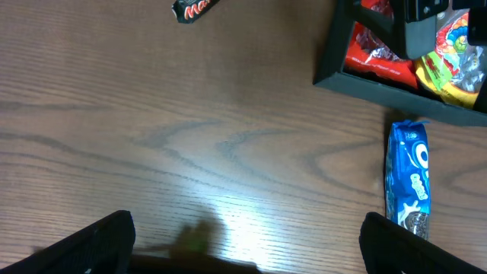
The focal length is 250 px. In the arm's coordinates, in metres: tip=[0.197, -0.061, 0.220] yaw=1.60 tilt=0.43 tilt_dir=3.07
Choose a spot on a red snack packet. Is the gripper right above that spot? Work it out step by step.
Red snack packet: pixel (370, 57)
Spot straight below the gripper: (237, 157)
Gap right in the image ≈ 0.154 m
Gap up in the image ≈ 0.121 m
Image right, in the arm's axes = (cos(yaw), sin(yaw)) = (cos(1.60), sin(1.60)) = (-0.029, 1.000)
Image up, in the arm's axes = (-sin(yaw), cos(yaw)) = (-1.000, -0.029)
Move = gap right * image right + gap up * image up = 0.154 * (-0.029, 1.000) + 0.121 * (-1.000, -0.029) = (-0.125, 0.150) m
New position = tip + move = (0.197, -0.061) + (-0.125, 0.150) = (0.072, 0.089) m
Distance to move = sqrt((-0.125)^2 + 0.150^2) = 0.195 m
Lined up (within 0.02 m)? 0.195 >= 0.02, so no
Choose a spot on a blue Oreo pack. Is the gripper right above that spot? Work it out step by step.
Blue Oreo pack: pixel (408, 194)
Spot straight below the gripper: (237, 157)
Gap right in the image ≈ 0.207 m
Gap up in the image ≈ -0.041 m
Image right, in the arm's axes = (cos(yaw), sin(yaw)) = (cos(1.60), sin(1.60)) = (-0.029, 1.000)
Image up, in the arm's axes = (-sin(yaw), cos(yaw)) = (-1.000, -0.029)
Move = gap right * image right + gap up * image up = 0.207 * (-0.029, 1.000) + (-0.041) * (-1.000, -0.029) = (0.035, 0.208) m
New position = tip + move = (0.197, -0.061) + (0.035, 0.208) = (0.232, 0.147) m
Distance to move = sqrt(0.035^2 + 0.208^2) = 0.211 m
Lined up (within 0.02 m)? 0.211 >= 0.02, so no
